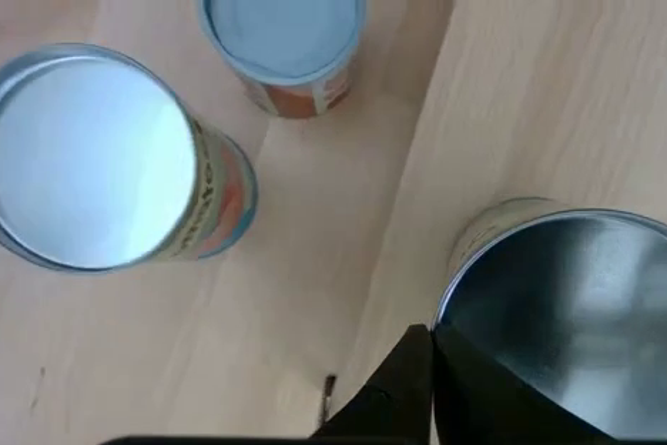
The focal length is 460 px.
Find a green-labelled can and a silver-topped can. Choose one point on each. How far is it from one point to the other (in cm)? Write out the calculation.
Green-labelled can: pixel (595, 328), depth: about 12.8 cm
Silver-topped can: pixel (81, 157), depth: about 13.8 cm
Difference in the image plane: about 15.8 cm
Depth difference = 13.8 - 12.8 = 1.0 cm
Total distance = sqrt(difference in the image plane^2 + depth difference^2) = sqrt(15.8^2 + 1.0^2) = 15.8 cm
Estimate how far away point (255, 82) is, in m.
0.18
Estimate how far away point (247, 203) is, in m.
0.21
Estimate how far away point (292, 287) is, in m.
0.24
